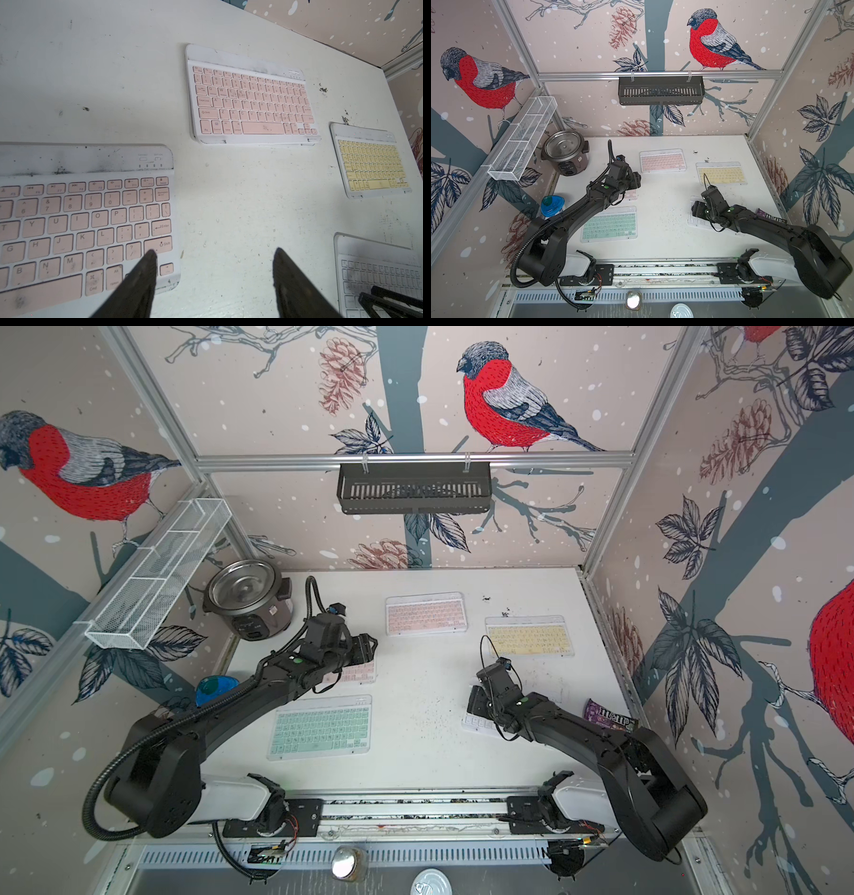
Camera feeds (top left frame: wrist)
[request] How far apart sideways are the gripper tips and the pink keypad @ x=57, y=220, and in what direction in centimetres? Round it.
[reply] 14 cm to the left
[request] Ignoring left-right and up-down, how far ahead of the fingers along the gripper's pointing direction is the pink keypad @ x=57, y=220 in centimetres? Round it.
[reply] 6 cm
